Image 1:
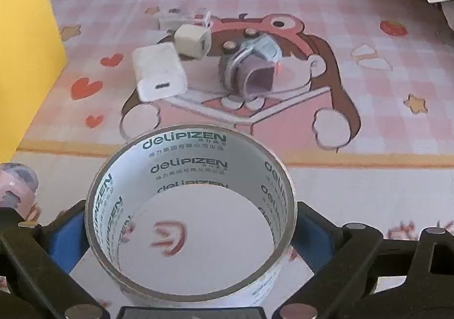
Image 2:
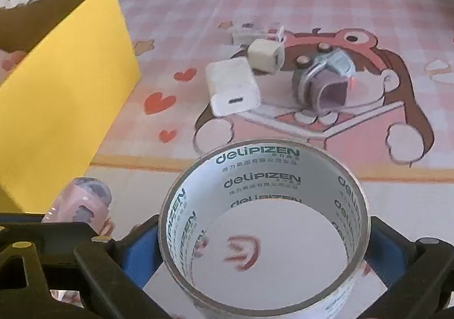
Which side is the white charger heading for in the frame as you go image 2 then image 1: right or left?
left

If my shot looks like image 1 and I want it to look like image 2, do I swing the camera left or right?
left

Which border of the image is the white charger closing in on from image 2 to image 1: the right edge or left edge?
left edge

